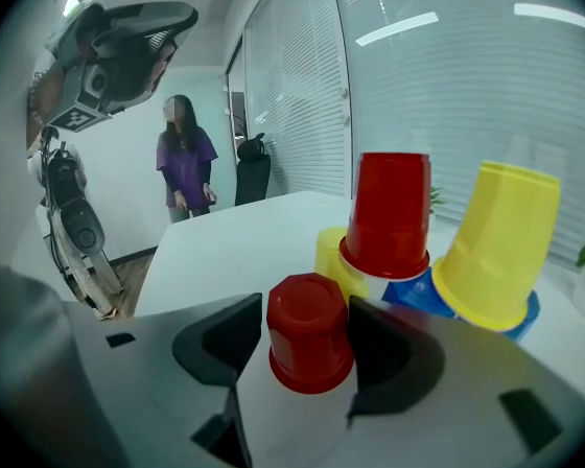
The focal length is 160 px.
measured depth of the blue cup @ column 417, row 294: 0.076 m
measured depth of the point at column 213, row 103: 1.540 m
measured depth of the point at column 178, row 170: 0.948 m
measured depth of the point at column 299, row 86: 0.563 m
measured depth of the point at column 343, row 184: 0.548 m
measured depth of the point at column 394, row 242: 0.087 m
